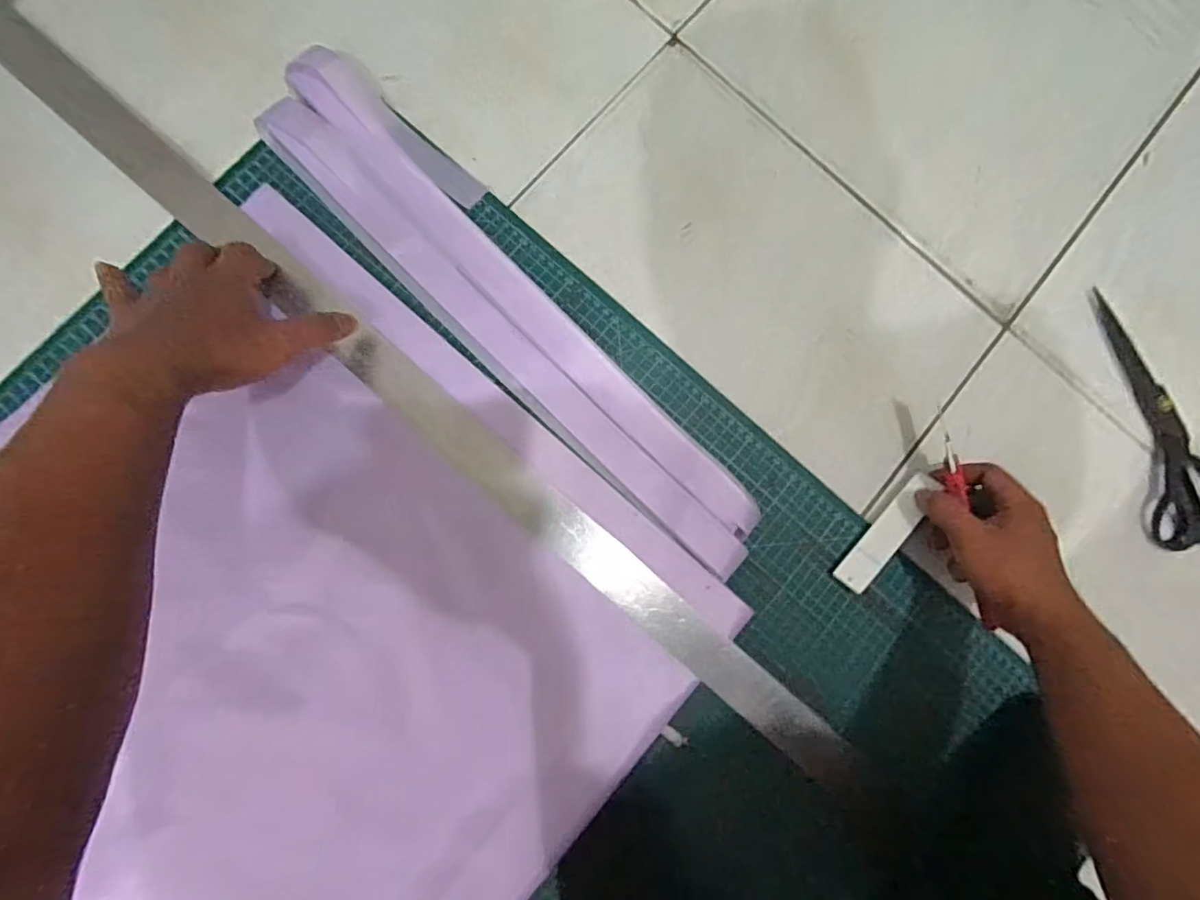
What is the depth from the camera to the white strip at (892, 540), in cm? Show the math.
Opposite edges: (934, 479), (844, 585)
Physical size across the view ≈ 11.4 cm
Apparent size = √((934 − 844)² + (585 − 479)²) = 139 px
Focal length ≈ 540 px
Depth = focal length × physical size / apparent size = 540 × 11.4 / 139 = 44.3 cm
